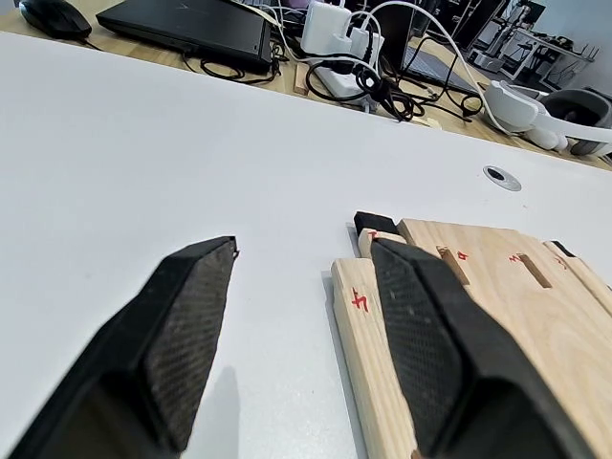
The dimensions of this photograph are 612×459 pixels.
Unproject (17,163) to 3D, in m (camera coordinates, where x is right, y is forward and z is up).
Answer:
(-0.211, 0.211, 0.054)

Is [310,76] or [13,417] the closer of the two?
[13,417]

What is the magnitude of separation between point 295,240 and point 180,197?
98mm

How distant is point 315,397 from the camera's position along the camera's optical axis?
0.521ft

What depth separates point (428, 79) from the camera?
733 mm

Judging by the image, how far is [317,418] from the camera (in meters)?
0.152

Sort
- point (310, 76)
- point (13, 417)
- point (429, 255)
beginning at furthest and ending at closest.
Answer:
point (310, 76)
point (13, 417)
point (429, 255)

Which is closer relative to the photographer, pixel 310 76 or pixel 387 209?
pixel 387 209

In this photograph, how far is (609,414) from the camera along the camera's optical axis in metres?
0.173

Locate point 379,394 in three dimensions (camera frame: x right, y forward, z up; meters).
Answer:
(0.038, 0.148, -0.080)

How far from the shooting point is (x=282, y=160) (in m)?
0.309

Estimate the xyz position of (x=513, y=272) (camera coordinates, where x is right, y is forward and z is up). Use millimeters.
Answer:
(178, 246, -30)

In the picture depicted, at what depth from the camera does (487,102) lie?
617 mm

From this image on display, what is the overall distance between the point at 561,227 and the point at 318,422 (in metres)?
0.419

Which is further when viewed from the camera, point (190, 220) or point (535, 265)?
point (535, 265)

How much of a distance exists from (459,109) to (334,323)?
653 millimetres

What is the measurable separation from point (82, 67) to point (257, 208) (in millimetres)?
279

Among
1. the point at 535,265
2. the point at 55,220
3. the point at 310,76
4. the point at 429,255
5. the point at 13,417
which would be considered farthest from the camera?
the point at 310,76

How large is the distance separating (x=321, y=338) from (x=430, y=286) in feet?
0.427

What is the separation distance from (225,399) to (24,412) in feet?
0.278

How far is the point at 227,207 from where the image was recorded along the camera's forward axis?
0.239m

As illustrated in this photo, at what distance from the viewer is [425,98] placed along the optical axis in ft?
2.005

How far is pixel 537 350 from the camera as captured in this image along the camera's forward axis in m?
0.193
